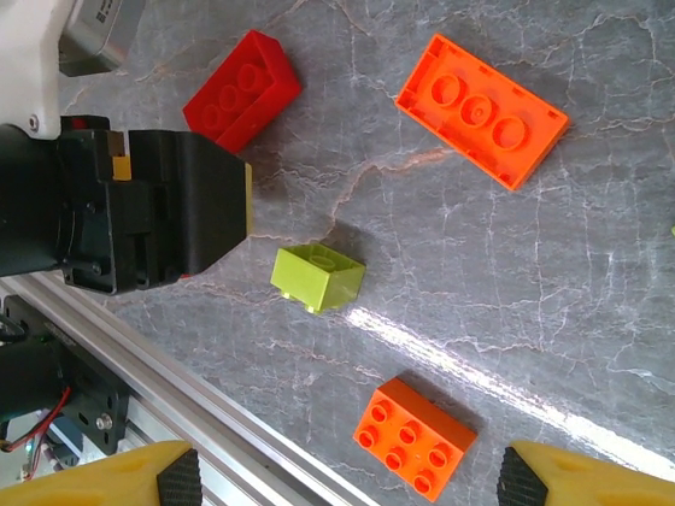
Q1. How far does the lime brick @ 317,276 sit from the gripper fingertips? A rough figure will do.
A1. Distance is 13 centimetres.

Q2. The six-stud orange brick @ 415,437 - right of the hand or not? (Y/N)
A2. Y.

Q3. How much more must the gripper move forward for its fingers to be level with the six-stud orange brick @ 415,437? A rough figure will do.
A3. 9 centimetres forward.

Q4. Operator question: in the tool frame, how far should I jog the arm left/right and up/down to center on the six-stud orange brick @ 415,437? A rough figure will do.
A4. Move the gripper 3 centimetres right and 8 centimetres down.

